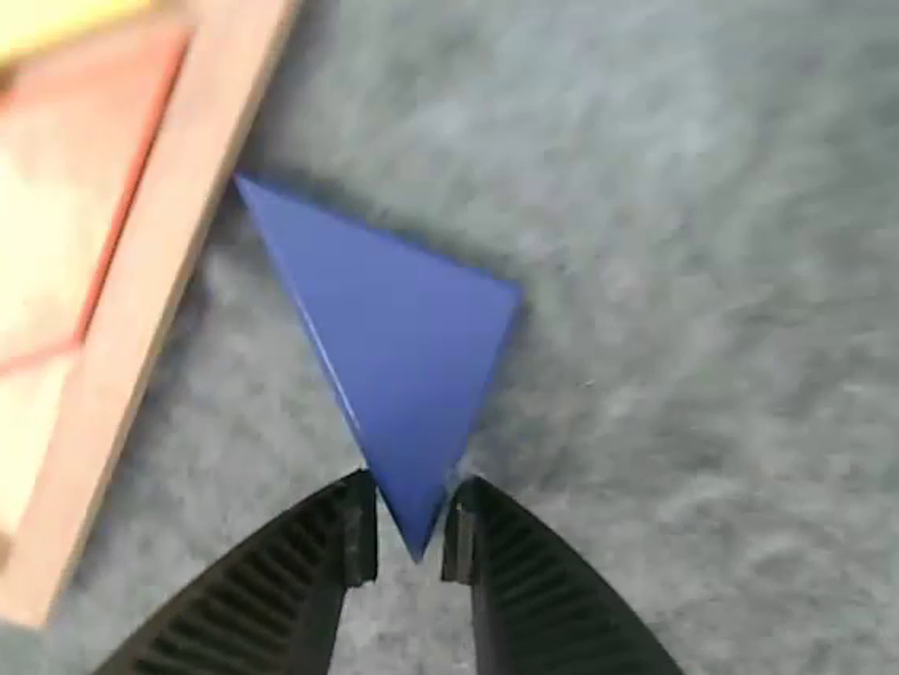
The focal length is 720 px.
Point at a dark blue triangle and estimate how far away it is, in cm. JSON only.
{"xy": [387, 341], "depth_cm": 11.5}
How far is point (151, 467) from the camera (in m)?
0.14
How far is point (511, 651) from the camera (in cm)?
8.8
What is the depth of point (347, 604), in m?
0.15
